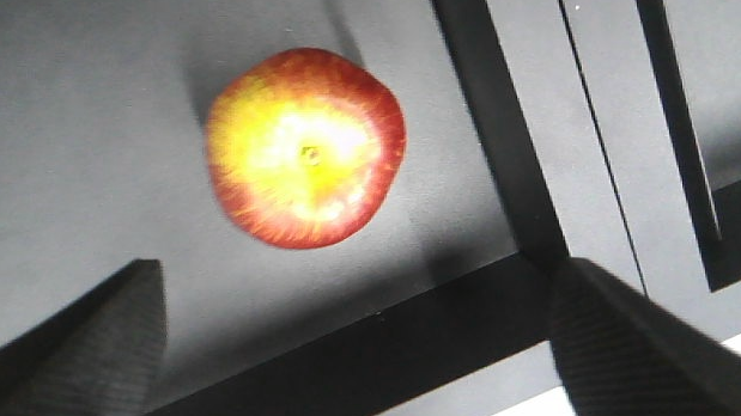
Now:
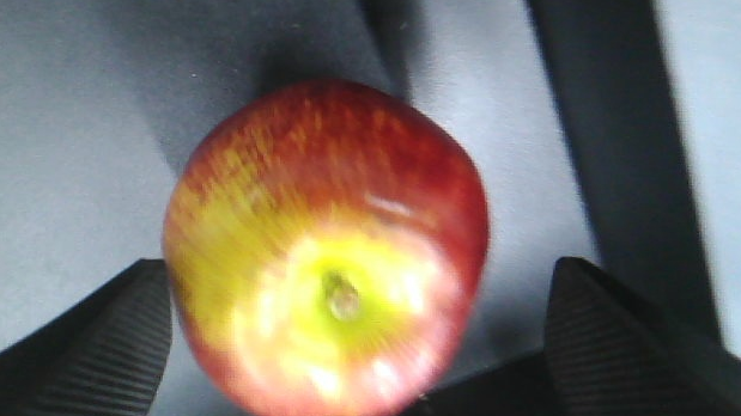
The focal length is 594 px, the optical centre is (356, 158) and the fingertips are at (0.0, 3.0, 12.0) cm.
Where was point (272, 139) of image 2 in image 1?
[273, 67]
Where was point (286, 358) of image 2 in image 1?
[279, 189]
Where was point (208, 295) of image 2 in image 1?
[234, 153]
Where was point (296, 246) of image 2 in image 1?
[286, 118]
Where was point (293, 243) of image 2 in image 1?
[285, 116]
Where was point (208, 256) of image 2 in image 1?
[236, 127]
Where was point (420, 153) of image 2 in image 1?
[358, 77]
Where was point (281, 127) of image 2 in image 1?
[279, 61]
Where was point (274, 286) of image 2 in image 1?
[274, 143]
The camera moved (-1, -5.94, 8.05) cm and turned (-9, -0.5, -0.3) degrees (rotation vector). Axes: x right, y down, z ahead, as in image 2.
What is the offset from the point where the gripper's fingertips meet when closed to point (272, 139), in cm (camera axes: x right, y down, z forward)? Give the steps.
Match in image 1: (273, 67)
Lens distortion: small
Corrected for the turn = (273, 67) rotated by (9, 0.5, 0.3) degrees = (276, -32)
Disparity in y = -32 - 139 = -171 px
Pixels from centre = -32 - 158 = -190 px
Depth = (focal length * move down - pixels from centre * move ahead) / disparity = (594 * (-5.94) - (-190) * 8.05) / (-171) = (-3528.36 - (-1529.5)) / (-171) = -1998.86 / (-171) = 11.7 cm
Right of the camera = (x - centre x) * depth / focal length = (272 - 356) * 11.7 / 594 = -1.7 cm
Down from the camera = (y - centre y) * depth / focal length = (139 - 158) * 11.7 / 594 = -0.4 cm
From the fingertips = (right, down, depth) - fingertips = (-1.7, -0.4, 11.7) - (0.0, 3.0, 12.0) = (-1.7, -3.4, -0.3) cm
Between the fingers? no
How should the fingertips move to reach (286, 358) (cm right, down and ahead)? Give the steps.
Match in image 1: (279, 189)
Lens distortion: small
Corrected for the turn = (279, 189) rotated by (9, 0.5, 0.3) degrees = (284, 95)
Disparity in y = 95 - 358 = -263 px
Pixels from centre = 95 - 158 = -63 px
Depth = (focal length * move down - pixels from centre * move ahead) / disparity = (594 * (-5.94) - (-63) * 8.05) / (-263) = (-3528.36 - (-507.15)) / (-263) = -3021.21 / (-263) = 11.5 cm
Right of the camera = (x - centre x) * depth / focal length = (286 - 356) * 11.5 / 594 = -1.4 cm
Down from the camera = (y - centre y) * depth / focal length = (358 - 158) * 11.5 / 594 = 3.9 cm
From the fingertips = (right, down, depth) - fingertips = (-1.4, 3.9, 11.5) - (0.0, 3.0, 12.0) = (-1.4, 0.9, -0.5) cm
Between the fingers? yes
